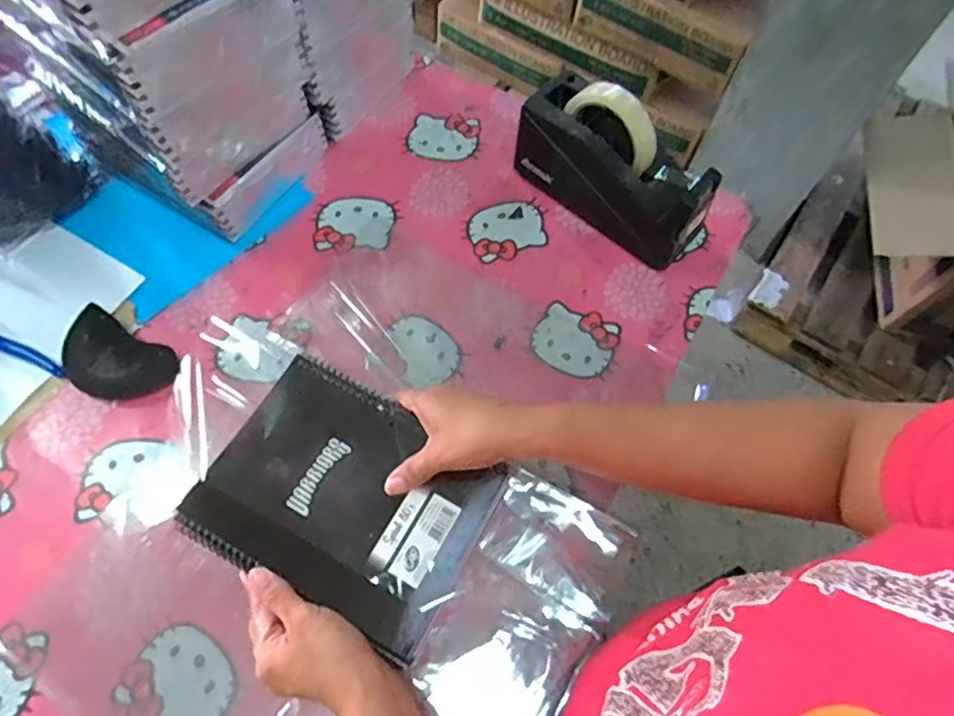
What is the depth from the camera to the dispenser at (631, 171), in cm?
60.0
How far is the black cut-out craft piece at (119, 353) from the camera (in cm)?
54.1
